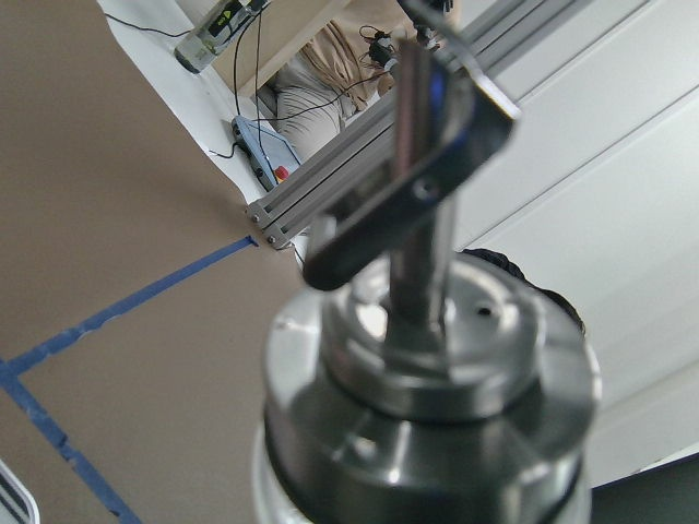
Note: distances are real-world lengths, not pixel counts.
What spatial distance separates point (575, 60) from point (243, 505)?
8.065ft

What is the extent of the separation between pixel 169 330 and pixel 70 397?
10.8 centimetres

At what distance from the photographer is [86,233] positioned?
0.39 m

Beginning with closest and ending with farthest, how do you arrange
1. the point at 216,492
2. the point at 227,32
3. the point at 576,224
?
1. the point at 216,492
2. the point at 227,32
3. the point at 576,224

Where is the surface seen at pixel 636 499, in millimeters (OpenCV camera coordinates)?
(438, 367, 771)

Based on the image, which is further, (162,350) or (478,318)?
(162,350)

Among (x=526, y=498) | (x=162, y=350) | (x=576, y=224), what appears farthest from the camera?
(x=576, y=224)

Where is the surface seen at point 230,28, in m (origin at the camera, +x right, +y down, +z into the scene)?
(-0.250, -0.484, 1.055)

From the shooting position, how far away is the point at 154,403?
0.34 metres

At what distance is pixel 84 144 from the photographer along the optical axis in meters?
0.46

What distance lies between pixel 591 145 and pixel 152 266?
7.802 ft

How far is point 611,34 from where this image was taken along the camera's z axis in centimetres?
223.0

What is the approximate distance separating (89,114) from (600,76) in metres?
2.36

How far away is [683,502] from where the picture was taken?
2.466 ft

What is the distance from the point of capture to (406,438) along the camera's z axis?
0.12 metres

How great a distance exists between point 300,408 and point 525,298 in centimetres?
7.2

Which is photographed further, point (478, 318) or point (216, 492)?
point (216, 492)

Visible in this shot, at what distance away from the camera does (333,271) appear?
12.9 centimetres

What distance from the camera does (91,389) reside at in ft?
1.02

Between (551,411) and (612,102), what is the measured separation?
8.390ft

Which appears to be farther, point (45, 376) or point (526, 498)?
point (45, 376)

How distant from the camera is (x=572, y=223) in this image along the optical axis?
244.5cm

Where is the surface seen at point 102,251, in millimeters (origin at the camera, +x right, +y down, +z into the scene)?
(-193, -7, 393)
